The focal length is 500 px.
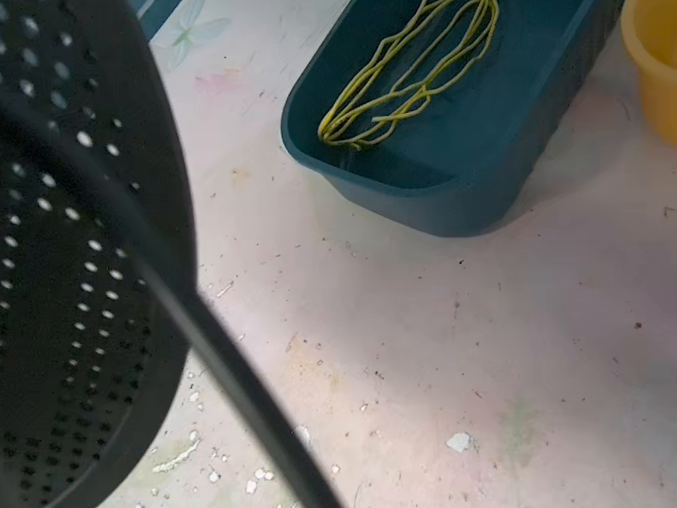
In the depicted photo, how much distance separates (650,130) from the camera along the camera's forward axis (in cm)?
28.4

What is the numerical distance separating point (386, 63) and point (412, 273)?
159 millimetres

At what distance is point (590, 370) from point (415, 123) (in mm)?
203

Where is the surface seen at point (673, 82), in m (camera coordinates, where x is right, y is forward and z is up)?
(0.153, 0.223, 0.073)

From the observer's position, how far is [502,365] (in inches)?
10.44

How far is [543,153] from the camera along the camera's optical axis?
31.0 centimetres

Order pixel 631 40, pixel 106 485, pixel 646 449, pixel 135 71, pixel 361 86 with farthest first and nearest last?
1. pixel 361 86
2. pixel 631 40
3. pixel 646 449
4. pixel 106 485
5. pixel 135 71

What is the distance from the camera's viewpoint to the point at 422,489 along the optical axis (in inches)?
10.08

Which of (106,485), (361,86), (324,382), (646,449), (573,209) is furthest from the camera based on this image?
(361,86)

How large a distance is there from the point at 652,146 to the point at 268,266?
0.26m

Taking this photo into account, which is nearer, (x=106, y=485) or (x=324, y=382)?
(x=106, y=485)

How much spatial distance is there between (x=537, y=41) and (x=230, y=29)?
1.133ft

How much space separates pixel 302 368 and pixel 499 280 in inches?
5.29

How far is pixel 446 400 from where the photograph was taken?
27.1 centimetres

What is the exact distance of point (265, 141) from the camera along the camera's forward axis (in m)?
0.45

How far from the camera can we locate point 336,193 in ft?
1.24

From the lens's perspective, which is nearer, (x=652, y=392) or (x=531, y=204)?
(x=652, y=392)

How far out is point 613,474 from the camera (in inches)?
8.61

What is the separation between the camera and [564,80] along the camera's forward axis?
0.28 metres

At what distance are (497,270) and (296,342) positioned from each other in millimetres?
138

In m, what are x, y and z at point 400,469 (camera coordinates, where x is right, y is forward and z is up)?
(0.035, 0.266, -0.110)

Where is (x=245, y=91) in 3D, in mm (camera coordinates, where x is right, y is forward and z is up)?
(-86, 499, 144)

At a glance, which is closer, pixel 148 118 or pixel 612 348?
pixel 148 118
